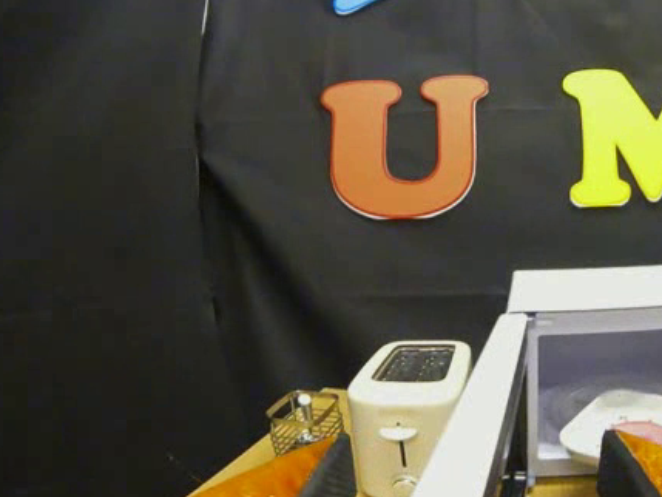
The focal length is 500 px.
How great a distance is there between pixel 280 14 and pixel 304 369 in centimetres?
82.4

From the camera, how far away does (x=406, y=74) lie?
87.3cm

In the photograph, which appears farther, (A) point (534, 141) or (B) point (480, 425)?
(A) point (534, 141)

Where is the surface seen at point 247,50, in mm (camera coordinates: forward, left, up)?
(946, 198, 452)

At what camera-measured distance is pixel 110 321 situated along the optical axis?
0.801 metres

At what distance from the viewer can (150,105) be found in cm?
84.8

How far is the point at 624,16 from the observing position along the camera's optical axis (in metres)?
0.718

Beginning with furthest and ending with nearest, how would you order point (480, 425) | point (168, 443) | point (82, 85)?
point (168, 443), point (82, 85), point (480, 425)

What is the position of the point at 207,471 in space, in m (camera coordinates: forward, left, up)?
(0.915, 0.291, -0.510)

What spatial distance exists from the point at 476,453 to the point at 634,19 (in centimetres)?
93.0

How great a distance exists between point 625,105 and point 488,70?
0.878 ft

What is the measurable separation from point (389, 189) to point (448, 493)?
754 millimetres

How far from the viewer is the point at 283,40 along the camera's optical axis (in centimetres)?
93.1

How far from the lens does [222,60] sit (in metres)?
0.956

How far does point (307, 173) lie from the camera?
92.8 cm

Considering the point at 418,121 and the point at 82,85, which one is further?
the point at 418,121

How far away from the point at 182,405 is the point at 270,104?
675mm

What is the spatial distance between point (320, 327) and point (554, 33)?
2.586 feet

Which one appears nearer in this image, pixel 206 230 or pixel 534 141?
pixel 534 141

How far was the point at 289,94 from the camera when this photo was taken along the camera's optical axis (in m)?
0.932

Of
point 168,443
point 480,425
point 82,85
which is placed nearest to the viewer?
point 480,425

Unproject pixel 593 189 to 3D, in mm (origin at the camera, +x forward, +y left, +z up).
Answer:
(770, -455, 120)

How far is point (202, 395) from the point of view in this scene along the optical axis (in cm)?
93.3
